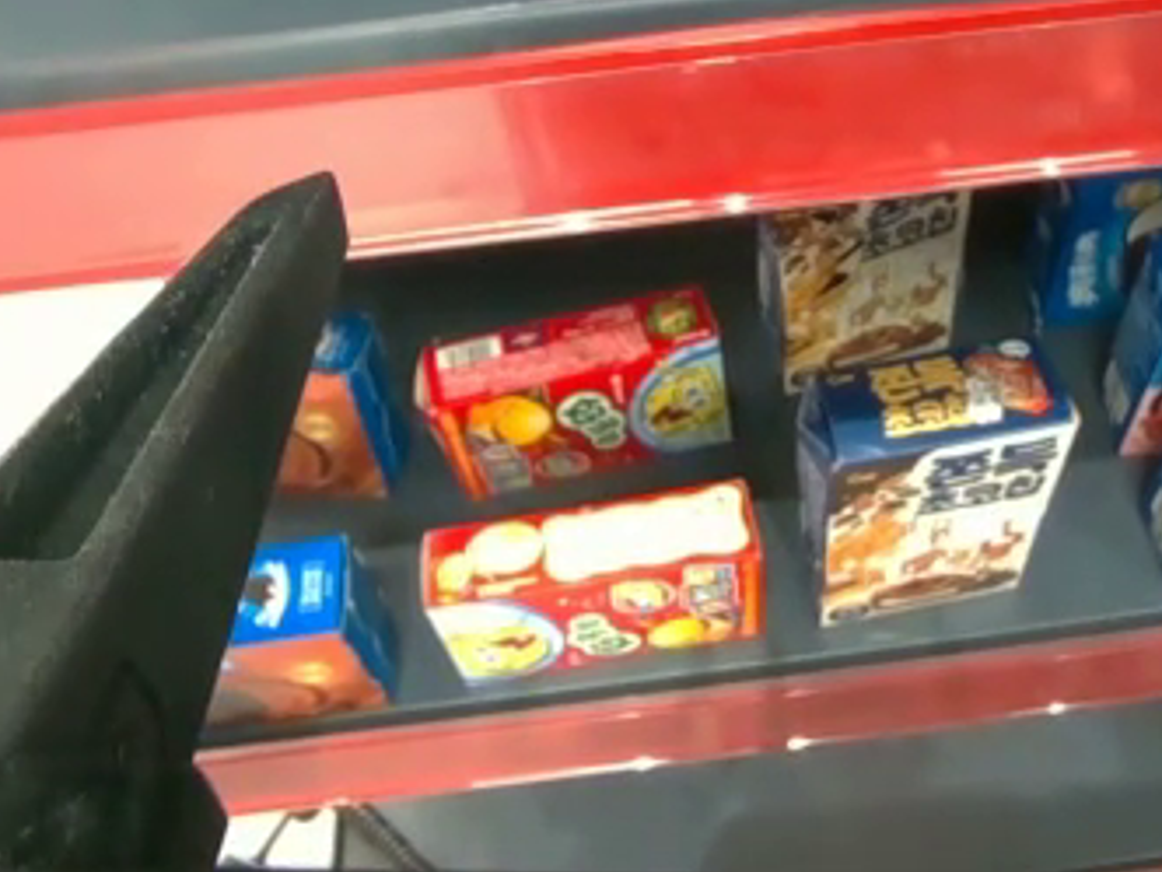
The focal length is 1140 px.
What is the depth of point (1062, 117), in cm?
25.7
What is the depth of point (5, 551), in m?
0.079
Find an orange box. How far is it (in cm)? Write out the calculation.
Location: (568, 590)
Edges: (430, 611), (761, 556)
Size in the image = √((761 − 430)² + (611 − 556)²) = 336 px
True size ≈ 15.4 cm
Distance from the camera = focal length × true size ÷ size in the image = 1140 × 15.4 ÷ 336 = 52.2 cm
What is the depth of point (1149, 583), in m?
0.600
